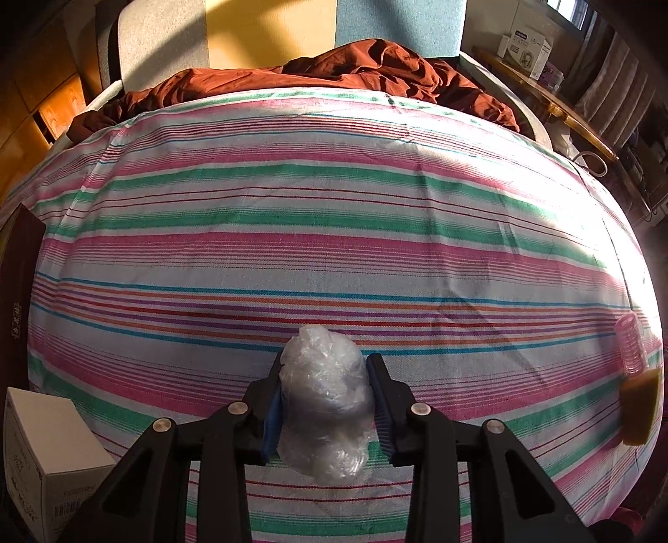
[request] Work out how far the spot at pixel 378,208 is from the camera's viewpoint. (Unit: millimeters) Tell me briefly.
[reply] 166 mm or so.
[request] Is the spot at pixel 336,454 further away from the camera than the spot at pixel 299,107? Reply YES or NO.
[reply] NO
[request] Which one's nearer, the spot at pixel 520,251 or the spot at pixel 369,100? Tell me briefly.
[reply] Looks like the spot at pixel 520,251.
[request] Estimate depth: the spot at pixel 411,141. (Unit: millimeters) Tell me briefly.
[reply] The spot at pixel 411,141 sits about 198 mm away.
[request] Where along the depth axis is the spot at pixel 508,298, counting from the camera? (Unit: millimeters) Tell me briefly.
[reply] 145 mm, roughly.
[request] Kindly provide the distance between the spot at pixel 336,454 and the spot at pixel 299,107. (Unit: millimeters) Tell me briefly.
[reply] About 281 mm, straight-line.
